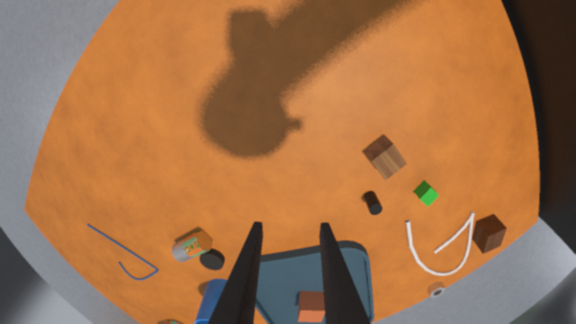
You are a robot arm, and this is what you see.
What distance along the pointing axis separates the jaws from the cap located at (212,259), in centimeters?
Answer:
16.3 cm
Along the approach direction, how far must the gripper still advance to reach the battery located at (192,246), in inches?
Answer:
5.7 in
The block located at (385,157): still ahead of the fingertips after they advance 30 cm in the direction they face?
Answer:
no
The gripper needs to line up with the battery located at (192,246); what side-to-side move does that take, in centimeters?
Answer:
left: 14.2 cm
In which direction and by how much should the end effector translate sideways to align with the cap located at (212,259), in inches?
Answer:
left: 4.9 in
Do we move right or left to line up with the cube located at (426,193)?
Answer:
right
